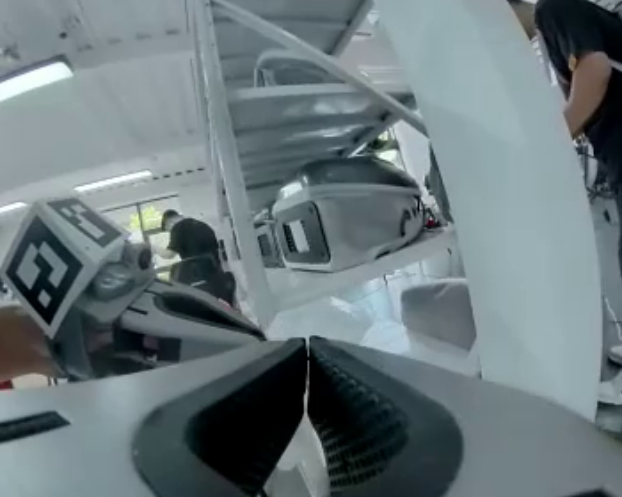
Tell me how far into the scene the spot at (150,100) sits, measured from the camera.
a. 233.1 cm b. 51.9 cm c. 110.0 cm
a

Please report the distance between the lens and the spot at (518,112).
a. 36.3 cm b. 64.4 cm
a

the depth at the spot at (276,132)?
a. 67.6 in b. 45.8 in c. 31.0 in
c

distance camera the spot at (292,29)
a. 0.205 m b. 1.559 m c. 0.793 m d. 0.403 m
c

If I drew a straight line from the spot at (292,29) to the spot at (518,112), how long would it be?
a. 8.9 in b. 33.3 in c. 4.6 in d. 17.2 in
b

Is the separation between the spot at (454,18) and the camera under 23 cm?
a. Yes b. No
b

